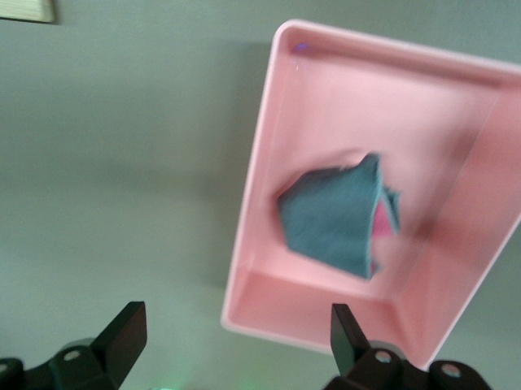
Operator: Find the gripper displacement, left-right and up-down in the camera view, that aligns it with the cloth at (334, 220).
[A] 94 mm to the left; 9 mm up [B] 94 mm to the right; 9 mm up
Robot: [B] 94 mm to the right; 9 mm up
